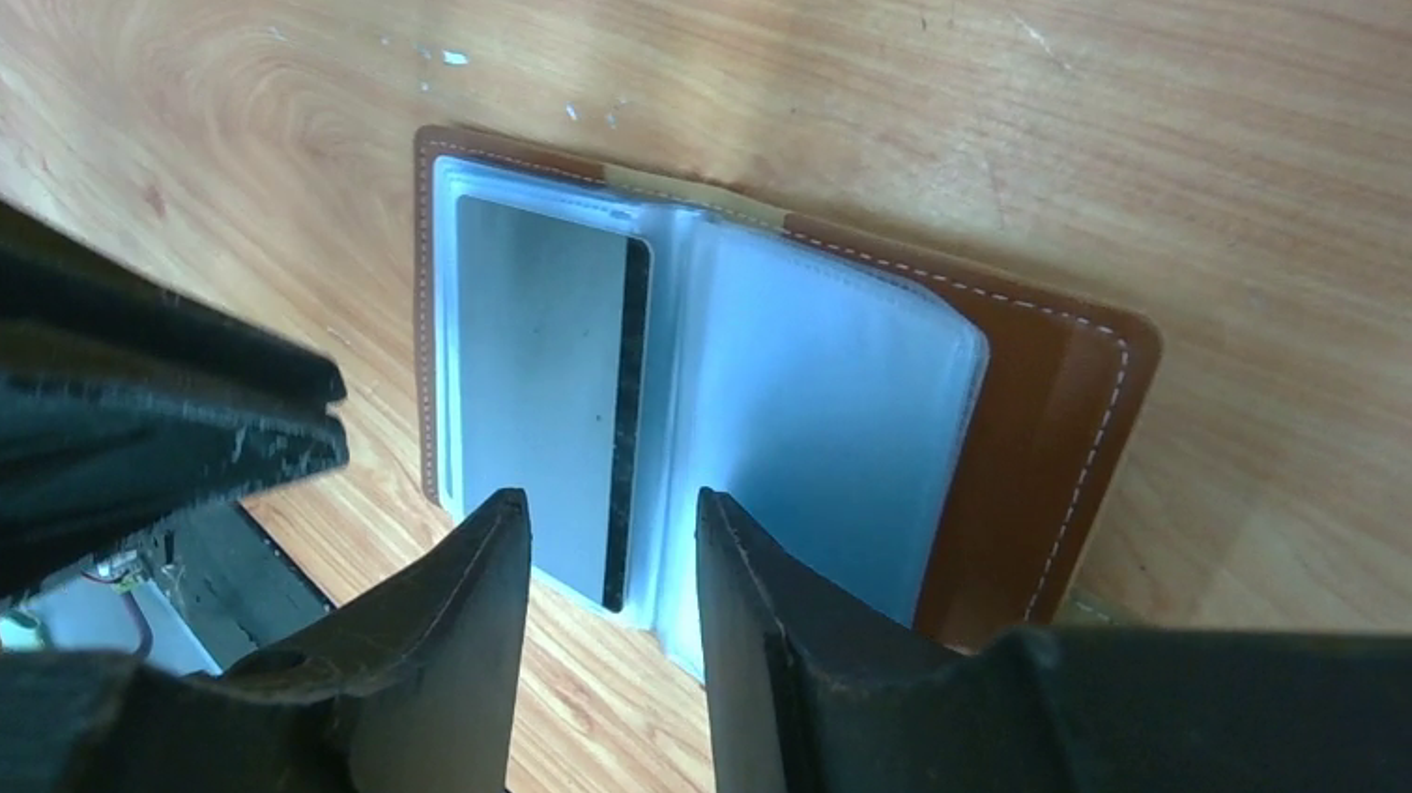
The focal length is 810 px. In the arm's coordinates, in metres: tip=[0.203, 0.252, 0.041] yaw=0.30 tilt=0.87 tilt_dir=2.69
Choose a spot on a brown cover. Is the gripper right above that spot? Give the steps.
Brown cover: at (1072, 348)
Where the gripper would land: (643, 476)
Gap right in the image ~ 0.071 m
Gap up in the image ~ 0.036 m
Image right, in the arm's axes = (cos(yaw), sin(yaw)) = (cos(0.30), sin(0.30)) = (0.955, 0.296)
Image up, in the arm's axes = (-sin(yaw), cos(yaw)) = (-0.296, 0.955)
Move = gap right * image right + gap up * image up = 0.071 * (0.955, 0.296) + 0.036 * (-0.296, 0.955) = (0.057, 0.055) m
Goal = tip + move = (0.203, 0.252) + (0.057, 0.055) = (0.260, 0.307) m
Length of the move = sqrt(0.057**2 + 0.055**2) = 0.079 m
Lined up (within 0.02 m)? 0.079 >= 0.02, so no
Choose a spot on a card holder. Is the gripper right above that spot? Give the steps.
Card holder: at (681, 341)
Where the gripper would land: (643, 476)
Gap right in the image ~ 0.008 m
Gap up in the image ~ 0.029 m
Image right, in the arm's axes = (cos(yaw), sin(yaw)) = (cos(0.30), sin(0.30)) = (0.955, 0.296)
Image up, in the arm's axes = (-sin(yaw), cos(yaw)) = (-0.296, 0.955)
Move = gap right * image right + gap up * image up = 0.008 * (0.955, 0.296) + 0.029 * (-0.296, 0.955) = (-0.001, 0.030) m
Goal = tip + move = (0.203, 0.252) + (-0.001, 0.030) = (0.202, 0.282) m
Length of the move = sqrt((-0.001)**2 + 0.030**2) = 0.030 m
Lined up (within 0.02 m)? 0.030 >= 0.02, so no
